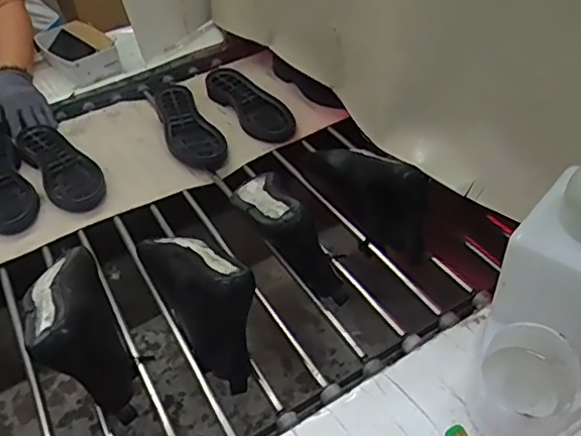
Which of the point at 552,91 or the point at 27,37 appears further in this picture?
the point at 27,37

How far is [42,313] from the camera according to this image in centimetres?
63.6

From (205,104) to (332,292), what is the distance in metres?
0.513

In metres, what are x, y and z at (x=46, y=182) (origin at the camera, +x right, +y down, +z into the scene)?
(-0.403, -0.059, 0.941)

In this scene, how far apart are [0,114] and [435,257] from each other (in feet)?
2.728

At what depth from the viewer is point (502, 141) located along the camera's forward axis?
0.808m

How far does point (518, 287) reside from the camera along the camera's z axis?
54.9cm

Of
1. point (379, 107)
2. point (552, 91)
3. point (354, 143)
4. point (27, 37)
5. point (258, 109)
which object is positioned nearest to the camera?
point (552, 91)

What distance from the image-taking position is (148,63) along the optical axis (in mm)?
1218

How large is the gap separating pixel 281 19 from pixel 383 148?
0.380m

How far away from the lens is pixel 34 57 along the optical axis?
120.4 centimetres

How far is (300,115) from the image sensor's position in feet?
3.532

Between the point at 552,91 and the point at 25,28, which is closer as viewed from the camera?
the point at 552,91

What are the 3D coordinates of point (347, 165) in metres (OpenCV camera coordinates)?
(0.084, -0.078, 0.840)

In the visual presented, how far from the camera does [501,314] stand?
0.580m

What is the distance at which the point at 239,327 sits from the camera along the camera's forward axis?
661 millimetres

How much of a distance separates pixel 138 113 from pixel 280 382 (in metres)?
0.598

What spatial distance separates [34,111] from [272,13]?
0.485 meters

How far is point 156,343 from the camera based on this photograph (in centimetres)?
90.0

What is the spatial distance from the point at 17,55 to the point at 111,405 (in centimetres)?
84.7

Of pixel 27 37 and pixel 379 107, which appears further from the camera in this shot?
pixel 27 37

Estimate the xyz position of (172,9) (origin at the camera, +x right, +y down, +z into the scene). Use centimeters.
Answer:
(-25.4, -45.1, 123.2)

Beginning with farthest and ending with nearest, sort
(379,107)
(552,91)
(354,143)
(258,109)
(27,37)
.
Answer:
1. (27,37)
2. (258,109)
3. (354,143)
4. (379,107)
5. (552,91)
